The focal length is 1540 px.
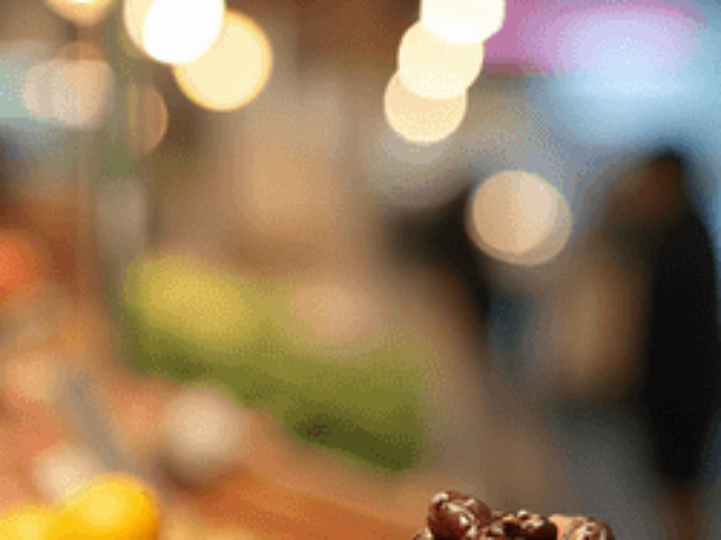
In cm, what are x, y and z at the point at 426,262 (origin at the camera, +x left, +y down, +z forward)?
(-43, -5, 995)

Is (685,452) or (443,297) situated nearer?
(685,452)

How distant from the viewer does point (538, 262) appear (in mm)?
20148

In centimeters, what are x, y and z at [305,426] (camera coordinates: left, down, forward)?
(18, 53, 527)

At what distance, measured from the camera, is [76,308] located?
18.9 ft

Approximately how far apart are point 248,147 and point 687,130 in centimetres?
721

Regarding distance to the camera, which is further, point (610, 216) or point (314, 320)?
point (610, 216)

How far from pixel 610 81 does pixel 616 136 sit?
138 centimetres

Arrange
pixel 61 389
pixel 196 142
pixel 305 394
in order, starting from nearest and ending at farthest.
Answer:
pixel 61 389, pixel 305 394, pixel 196 142

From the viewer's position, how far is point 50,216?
800cm

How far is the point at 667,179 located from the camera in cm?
685

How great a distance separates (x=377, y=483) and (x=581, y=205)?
15810 mm

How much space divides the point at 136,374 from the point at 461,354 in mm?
2893

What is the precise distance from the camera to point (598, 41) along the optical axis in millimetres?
17975

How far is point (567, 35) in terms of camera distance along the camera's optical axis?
18114mm

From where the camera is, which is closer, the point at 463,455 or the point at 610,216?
the point at 463,455

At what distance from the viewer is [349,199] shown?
49.8 ft

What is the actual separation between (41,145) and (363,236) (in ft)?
15.2

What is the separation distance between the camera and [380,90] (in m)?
20.2

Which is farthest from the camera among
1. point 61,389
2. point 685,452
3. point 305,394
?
point 685,452

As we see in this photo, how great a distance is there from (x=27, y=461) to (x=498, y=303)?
19.6 feet

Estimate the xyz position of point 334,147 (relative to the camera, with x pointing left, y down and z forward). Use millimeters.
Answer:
(244, -1280, 16547)

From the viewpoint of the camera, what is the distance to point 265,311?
6187 millimetres
